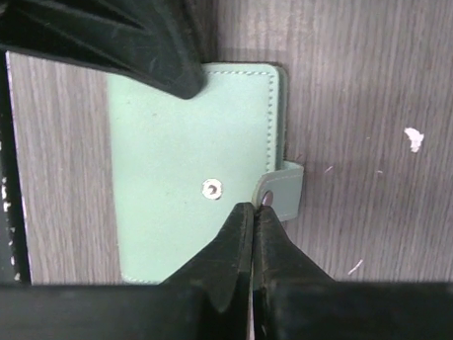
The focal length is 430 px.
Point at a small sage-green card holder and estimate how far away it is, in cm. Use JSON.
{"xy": [196, 147], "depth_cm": 17.8}
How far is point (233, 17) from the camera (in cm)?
17.4
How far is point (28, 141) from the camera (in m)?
0.213
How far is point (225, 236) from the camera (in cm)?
11.0
